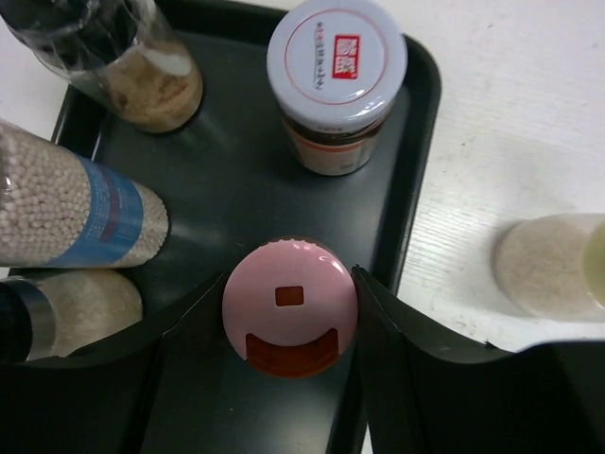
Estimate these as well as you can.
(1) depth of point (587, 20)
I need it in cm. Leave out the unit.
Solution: 25.5
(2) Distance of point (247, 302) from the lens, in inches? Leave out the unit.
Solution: 4.9
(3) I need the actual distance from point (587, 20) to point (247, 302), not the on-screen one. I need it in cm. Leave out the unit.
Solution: 30.4
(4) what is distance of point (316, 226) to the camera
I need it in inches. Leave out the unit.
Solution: 9.9
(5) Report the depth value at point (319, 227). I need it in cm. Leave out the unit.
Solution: 25.0
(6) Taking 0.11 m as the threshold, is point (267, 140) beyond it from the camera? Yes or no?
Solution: yes
